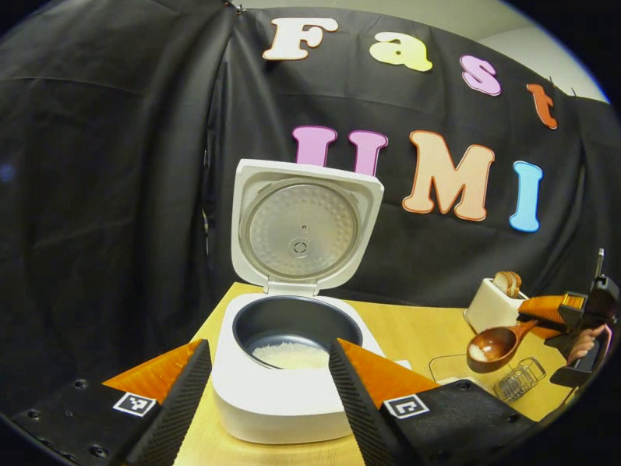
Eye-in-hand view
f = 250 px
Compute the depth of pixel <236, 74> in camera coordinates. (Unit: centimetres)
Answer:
65.8
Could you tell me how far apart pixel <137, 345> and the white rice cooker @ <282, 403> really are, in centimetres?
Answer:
64.3
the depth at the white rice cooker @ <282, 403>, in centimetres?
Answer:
16.6
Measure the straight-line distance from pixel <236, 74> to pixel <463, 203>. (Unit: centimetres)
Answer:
88.6
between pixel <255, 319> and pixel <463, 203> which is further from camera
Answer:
pixel <463, 203>
